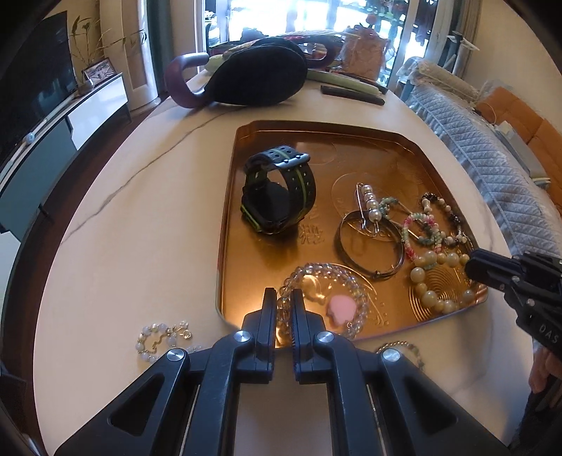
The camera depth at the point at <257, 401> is 10 cm.
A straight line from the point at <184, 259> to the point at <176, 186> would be 9 cm long.
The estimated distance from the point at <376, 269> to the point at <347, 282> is 3 cm.
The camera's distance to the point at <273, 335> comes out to 8 cm.
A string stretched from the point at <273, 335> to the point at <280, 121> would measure 25 cm.
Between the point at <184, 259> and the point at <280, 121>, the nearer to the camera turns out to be the point at <184, 259>.
